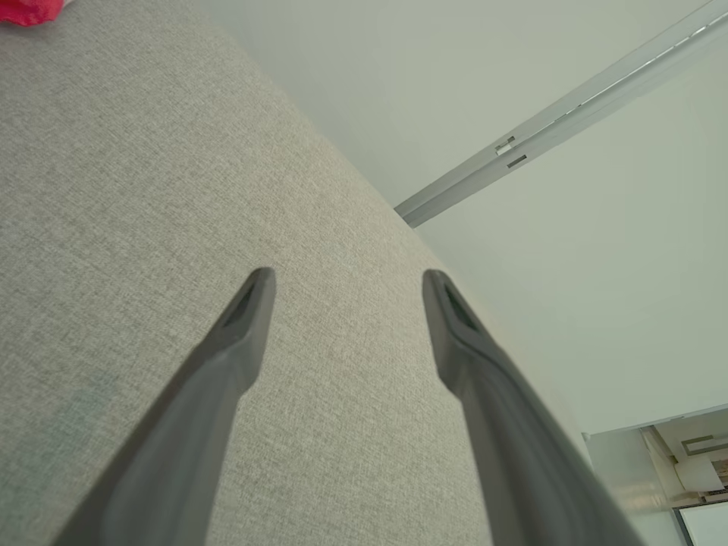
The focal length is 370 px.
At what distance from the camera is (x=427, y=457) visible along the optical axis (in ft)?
0.859

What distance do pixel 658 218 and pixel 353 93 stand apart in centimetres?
62.2

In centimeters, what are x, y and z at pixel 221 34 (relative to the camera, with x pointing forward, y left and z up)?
(31.2, 12.6, 21.4)

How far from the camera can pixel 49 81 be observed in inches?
6.31

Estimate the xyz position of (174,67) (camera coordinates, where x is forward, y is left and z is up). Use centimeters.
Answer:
(23.6, 12.9, 14.0)

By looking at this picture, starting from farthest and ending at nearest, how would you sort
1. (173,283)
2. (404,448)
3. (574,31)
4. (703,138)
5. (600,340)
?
(600,340) → (703,138) → (574,31) → (404,448) → (173,283)

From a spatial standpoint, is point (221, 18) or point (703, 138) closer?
point (221, 18)

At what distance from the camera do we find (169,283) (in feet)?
0.550

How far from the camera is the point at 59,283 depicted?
13.2 cm

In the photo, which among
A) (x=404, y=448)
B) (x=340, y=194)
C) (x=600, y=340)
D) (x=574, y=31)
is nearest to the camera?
(x=404, y=448)

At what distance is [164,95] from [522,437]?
25.3 centimetres

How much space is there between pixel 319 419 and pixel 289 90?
601 mm

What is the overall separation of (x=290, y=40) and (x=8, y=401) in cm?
63.8

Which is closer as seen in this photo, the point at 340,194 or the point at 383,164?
the point at 340,194

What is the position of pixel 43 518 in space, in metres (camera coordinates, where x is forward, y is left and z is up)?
(0.107, 0.101, -0.078)

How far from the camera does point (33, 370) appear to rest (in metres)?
0.117

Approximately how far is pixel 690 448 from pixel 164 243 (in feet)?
15.578

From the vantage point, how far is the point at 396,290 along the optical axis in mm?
332

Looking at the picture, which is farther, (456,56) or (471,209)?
(471,209)

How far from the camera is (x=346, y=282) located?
10.86 inches

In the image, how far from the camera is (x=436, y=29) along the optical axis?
22.09 inches

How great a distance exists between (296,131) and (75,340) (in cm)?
25.9

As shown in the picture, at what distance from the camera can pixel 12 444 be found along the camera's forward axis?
107 mm
